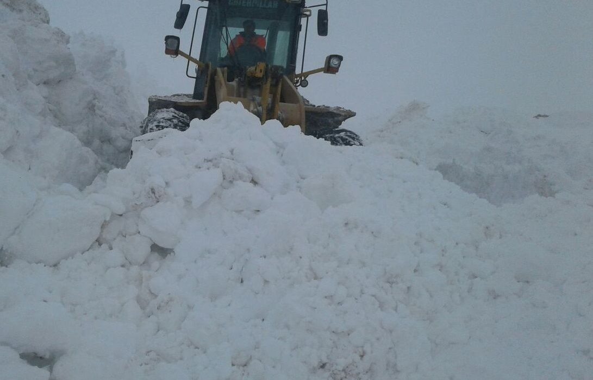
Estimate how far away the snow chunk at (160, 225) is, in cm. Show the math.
Edges: (167, 201), (166, 248)
True size ~ 29.9 cm
Apparent size = sqrt((167 - 166)**2 + (248 - 201)**2) = 47 px
Focal length ~ 470 px
Distance from the camera = focal length * true size / apparent size = 470 * 29.9 / 47 = 299.0 cm
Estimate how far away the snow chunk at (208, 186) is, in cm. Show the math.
Edges: (221, 172), (191, 204)
True size ~ 30.8 cm
Apparent size = sqrt((221 - 191)**2 + (204 - 172)**2) = 44 px
Distance from the camera = focal length * true size / apparent size = 470 * 30.8 / 44 = 329.0 cm
